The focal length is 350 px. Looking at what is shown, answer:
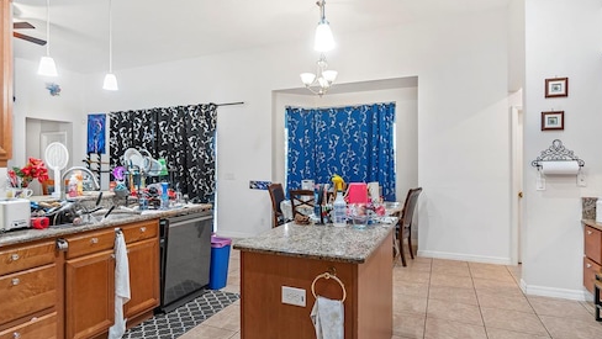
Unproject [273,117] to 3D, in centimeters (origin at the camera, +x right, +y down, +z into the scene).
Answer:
(-44, -82, 555)

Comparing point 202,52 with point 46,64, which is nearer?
point 46,64

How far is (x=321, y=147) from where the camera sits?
223 inches

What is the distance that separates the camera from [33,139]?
6469 millimetres

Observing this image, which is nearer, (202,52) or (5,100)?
(5,100)

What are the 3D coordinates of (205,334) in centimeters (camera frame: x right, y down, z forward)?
(-71, 123, 256)

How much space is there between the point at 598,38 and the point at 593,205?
149 cm

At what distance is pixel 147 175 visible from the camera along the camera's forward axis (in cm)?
341

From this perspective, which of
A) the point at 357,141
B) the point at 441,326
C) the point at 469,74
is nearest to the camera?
the point at 441,326

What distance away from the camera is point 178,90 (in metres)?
6.27

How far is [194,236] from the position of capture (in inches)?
123

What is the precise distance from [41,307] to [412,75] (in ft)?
14.8

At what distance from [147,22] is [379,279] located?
4.51 metres

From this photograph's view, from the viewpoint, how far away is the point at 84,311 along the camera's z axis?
87.3 inches

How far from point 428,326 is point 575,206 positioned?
182 cm

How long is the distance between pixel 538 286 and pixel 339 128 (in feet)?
10.7

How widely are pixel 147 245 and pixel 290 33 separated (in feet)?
11.8

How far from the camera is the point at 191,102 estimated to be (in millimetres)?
6133

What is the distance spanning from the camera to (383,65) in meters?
4.82

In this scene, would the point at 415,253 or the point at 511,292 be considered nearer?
the point at 511,292

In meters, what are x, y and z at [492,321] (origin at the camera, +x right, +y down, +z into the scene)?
(1.54, 1.22, 2.78)

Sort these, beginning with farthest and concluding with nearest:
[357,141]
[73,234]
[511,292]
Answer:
1. [357,141]
2. [511,292]
3. [73,234]

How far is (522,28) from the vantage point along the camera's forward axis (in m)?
3.52
